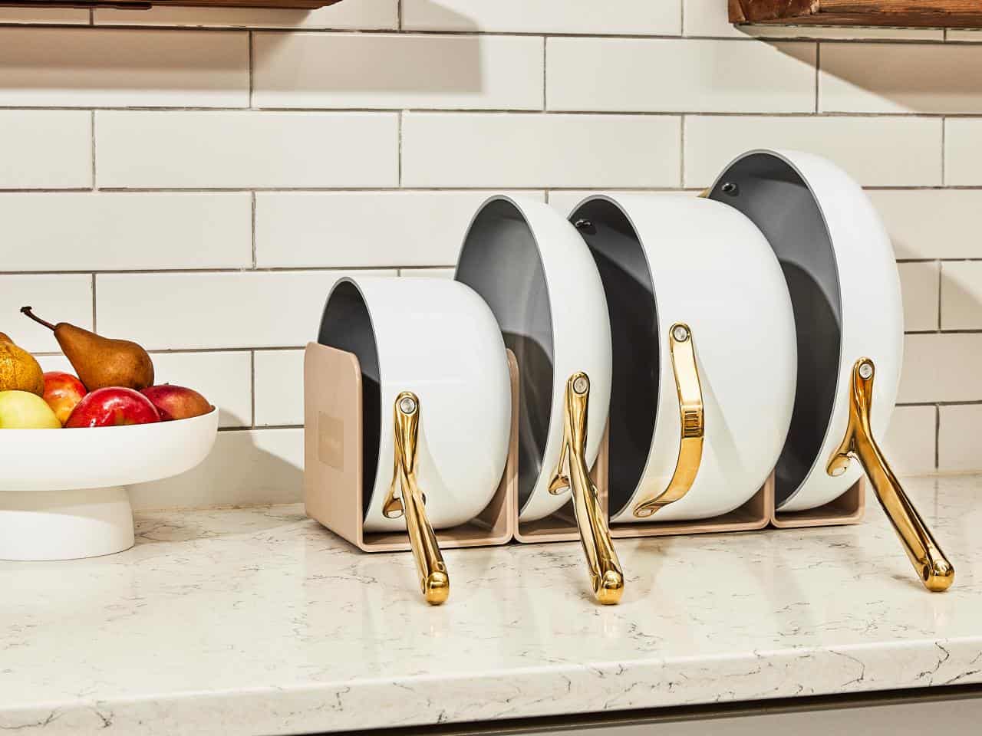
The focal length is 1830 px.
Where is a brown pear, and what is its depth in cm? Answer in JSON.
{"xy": [101, 357], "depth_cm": 155.7}
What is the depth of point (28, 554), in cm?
152.3
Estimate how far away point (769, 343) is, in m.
1.555
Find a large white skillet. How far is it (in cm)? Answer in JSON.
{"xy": [833, 333], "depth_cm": 160.3}
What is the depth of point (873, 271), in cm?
155.1
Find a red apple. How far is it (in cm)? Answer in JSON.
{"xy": [113, 409], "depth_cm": 148.8}
